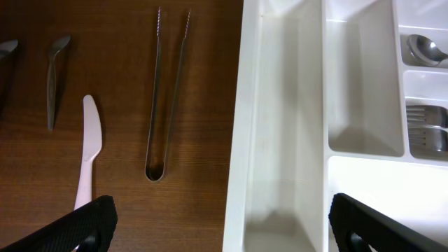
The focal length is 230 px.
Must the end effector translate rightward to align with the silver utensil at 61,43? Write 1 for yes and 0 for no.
0
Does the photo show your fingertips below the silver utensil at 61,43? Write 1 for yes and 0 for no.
1
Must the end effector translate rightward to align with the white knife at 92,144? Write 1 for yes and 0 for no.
0
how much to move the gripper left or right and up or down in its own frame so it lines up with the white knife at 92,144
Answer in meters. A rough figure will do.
left 0.16 meters, down 0.06 meters
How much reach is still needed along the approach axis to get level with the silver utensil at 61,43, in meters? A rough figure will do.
0.25 meters
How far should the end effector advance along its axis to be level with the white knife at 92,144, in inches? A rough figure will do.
6 inches
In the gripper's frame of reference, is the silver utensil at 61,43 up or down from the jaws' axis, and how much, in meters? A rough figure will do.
up 0.04 meters
